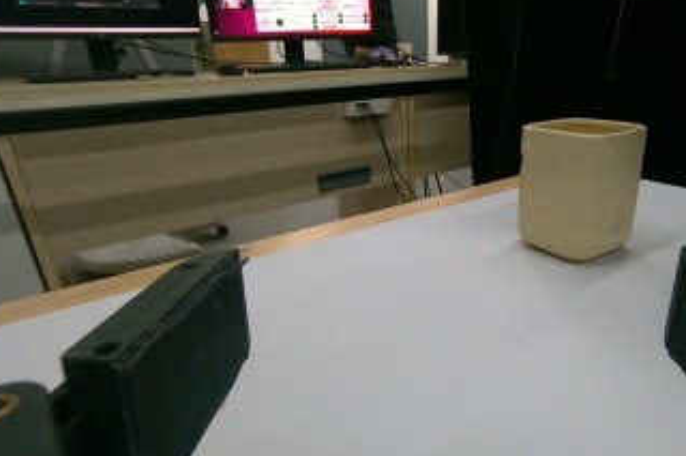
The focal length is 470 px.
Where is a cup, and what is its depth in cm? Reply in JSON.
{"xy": [579, 174], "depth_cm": 36.7}
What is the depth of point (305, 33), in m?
1.727
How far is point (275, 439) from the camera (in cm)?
22.6
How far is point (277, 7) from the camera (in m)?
1.657
